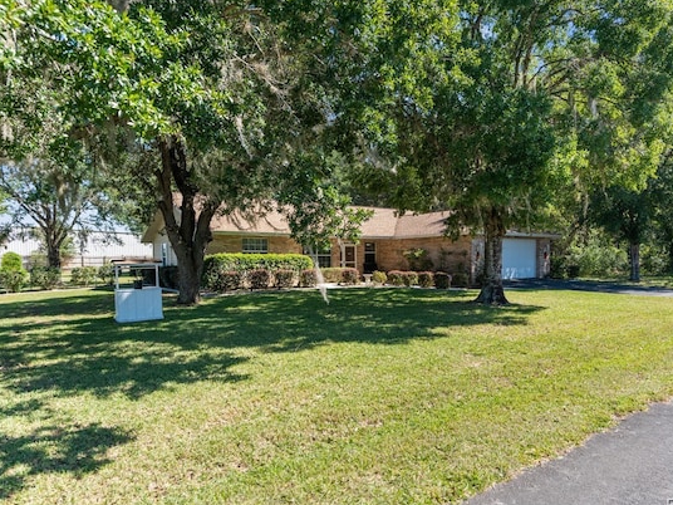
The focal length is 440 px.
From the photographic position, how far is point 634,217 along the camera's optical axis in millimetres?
21739

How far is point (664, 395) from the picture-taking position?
4915mm

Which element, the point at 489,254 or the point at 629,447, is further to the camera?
the point at 489,254

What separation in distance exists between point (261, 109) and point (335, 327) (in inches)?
195

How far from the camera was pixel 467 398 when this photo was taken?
493cm

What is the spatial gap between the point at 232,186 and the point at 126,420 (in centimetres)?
494

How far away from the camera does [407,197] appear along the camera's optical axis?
1373cm

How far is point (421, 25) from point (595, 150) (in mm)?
5205

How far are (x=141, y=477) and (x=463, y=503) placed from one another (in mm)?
2434

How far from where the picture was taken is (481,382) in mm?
5497

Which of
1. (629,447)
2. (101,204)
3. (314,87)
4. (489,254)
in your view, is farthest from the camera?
(101,204)

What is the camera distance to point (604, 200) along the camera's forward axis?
22.5 m

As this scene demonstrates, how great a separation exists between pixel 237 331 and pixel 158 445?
5.46m

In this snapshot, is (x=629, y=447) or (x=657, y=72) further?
(x=657, y=72)

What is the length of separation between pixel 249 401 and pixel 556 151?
750 centimetres

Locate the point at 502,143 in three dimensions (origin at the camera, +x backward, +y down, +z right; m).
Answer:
(-9.00, -2.27, 3.48)

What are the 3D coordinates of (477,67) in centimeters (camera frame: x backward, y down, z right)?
(-917, -392, 300)

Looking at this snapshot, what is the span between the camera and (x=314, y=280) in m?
20.0

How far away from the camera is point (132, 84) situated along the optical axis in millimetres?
3733

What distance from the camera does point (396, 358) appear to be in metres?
6.77

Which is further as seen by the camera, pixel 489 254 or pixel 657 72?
pixel 489 254

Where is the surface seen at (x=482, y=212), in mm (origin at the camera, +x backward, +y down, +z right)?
(-13201, -1207, 4474)

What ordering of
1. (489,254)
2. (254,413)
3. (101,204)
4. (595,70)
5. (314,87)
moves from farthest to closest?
(101,204) → (489,254) → (595,70) → (314,87) → (254,413)
